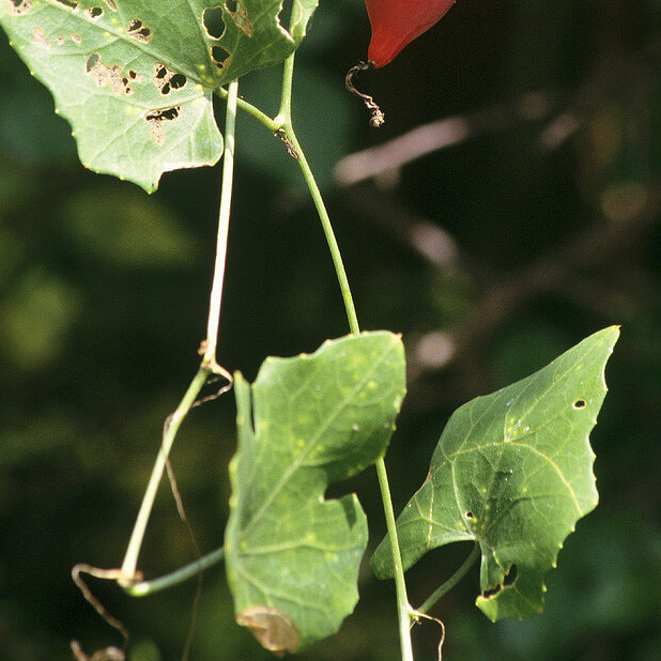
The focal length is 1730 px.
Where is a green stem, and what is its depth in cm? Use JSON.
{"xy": [220, 228], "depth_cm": 25.1}
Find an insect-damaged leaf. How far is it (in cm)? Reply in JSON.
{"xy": [150, 27], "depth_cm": 25.8}
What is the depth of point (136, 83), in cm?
25.8
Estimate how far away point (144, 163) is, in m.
0.255
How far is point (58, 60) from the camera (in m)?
0.252
